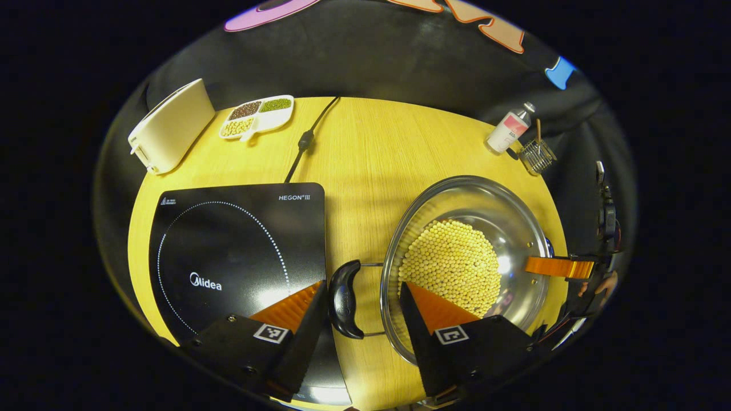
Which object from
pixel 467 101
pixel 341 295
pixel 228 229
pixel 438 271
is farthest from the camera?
pixel 467 101

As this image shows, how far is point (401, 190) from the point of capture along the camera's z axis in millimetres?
261

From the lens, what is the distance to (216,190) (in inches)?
6.42

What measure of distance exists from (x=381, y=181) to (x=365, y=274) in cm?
15.0

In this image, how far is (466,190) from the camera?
0.193 meters

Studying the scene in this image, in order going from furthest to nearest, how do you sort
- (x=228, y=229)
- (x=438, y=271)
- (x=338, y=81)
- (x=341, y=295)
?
(x=338, y=81) → (x=438, y=271) → (x=228, y=229) → (x=341, y=295)

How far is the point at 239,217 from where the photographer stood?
6.17 inches

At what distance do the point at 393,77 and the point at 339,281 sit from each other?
17.46 inches

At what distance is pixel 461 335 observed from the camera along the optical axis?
58 mm

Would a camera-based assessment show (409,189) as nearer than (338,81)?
Yes

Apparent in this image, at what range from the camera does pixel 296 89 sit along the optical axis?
317 mm

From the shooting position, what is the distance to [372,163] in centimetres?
27.6

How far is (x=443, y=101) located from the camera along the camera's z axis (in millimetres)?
368

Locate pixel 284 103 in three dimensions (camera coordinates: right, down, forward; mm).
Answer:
(-182, -269, 311)

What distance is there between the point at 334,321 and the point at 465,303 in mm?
175

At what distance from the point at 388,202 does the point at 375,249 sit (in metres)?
0.075

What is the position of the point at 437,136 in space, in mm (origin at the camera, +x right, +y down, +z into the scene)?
(150, -175, 336)

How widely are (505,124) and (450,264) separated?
35.8 cm

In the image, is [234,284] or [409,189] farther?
[409,189]

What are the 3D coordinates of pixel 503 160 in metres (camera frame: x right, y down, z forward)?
(0.353, -0.143, 0.352)

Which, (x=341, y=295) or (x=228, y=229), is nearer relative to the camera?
(x=341, y=295)

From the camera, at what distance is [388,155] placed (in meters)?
0.288

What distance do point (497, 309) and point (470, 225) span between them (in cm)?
15.9
